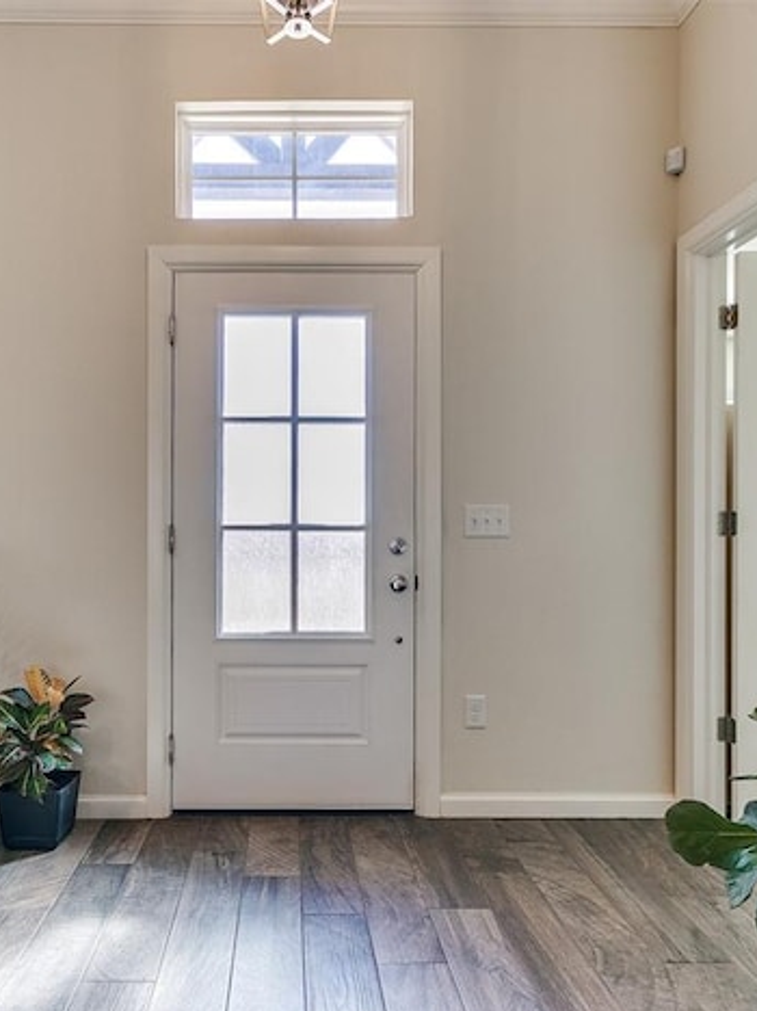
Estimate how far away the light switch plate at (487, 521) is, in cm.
276.0
